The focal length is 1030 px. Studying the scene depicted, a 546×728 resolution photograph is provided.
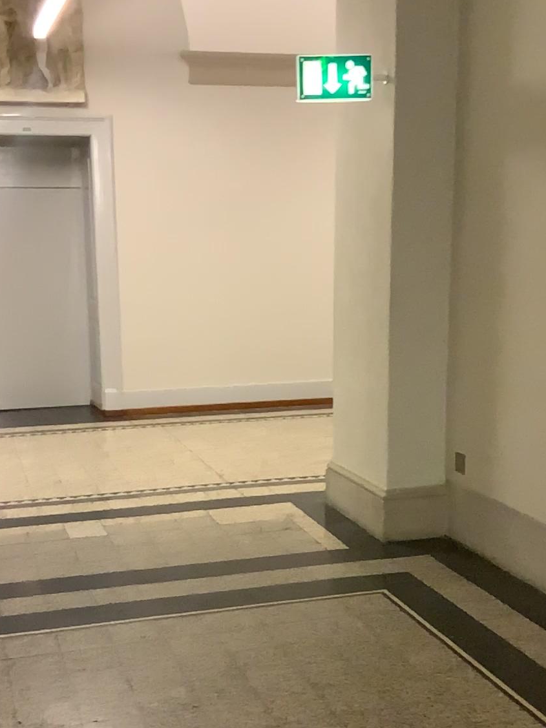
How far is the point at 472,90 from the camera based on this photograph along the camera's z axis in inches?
194

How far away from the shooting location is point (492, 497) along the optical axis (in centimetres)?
488

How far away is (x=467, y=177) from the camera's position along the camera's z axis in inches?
196

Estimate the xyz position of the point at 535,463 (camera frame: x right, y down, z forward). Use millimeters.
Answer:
(1143, 437, 4510)

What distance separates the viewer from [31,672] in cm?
359

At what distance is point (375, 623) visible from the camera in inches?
161

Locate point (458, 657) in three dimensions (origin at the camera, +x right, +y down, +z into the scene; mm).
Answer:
(680, 1078, 3742)

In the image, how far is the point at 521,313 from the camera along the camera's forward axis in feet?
15.0

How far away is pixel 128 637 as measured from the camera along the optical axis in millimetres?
3917

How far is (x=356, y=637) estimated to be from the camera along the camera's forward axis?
3933 mm

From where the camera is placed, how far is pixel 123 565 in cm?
475
